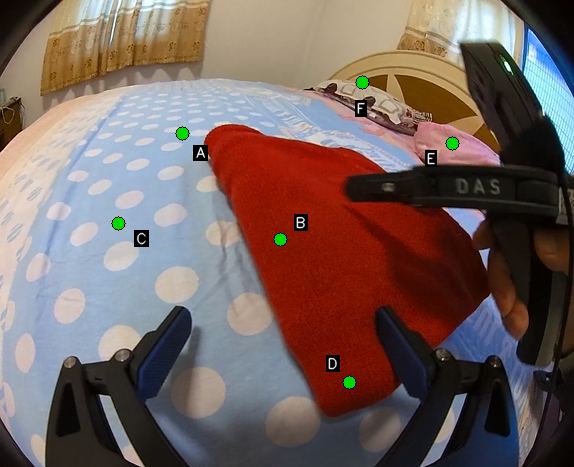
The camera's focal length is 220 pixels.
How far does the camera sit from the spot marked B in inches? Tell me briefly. Roughly 5.4 inches from the viewpoint.
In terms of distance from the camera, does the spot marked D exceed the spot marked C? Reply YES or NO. NO
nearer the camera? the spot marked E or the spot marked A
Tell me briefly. Should be the spot marked A.
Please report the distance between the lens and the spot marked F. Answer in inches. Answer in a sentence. The depth is 42.9 inches.
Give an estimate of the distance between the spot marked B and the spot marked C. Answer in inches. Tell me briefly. Roughly 5.7 inches in a straight line.
